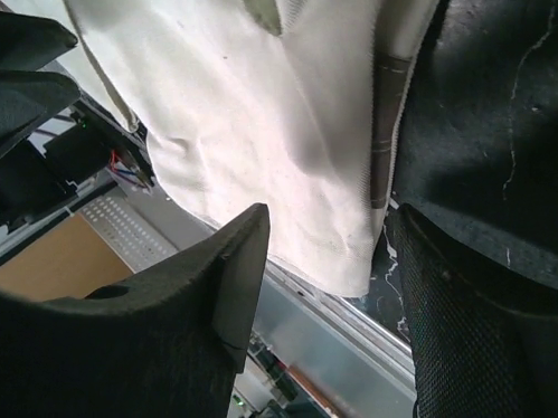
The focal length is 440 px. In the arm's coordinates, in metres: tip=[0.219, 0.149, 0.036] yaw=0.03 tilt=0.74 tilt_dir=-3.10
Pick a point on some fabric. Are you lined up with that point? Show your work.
Fabric: pixel (235, 35)
Spot straight below the gripper: (346, 199)
Error right in the image ≈ -0.036 m
Error up in the image ≈ 0.054 m
Image right, in the arm's axes = (cos(yaw), sin(yaw)) = (cos(0.03), sin(0.03)) = (1.000, 0.030)
Image up, in the arm's axes = (-sin(yaw), cos(yaw)) = (-0.030, 1.000)
Move = error right × image right + error up × image up = -0.036 × (1.000, 0.030) + 0.054 × (-0.030, 1.000) = (-0.038, 0.053) m
Goal = tip + move = (0.219, 0.149) + (-0.038, 0.053) = (0.181, 0.202) m
Length of the move = √((-0.038)² + 0.053²) = 0.065 m
Lined up (within 0.02 m)? 0.065 ≥ 0.02, so no
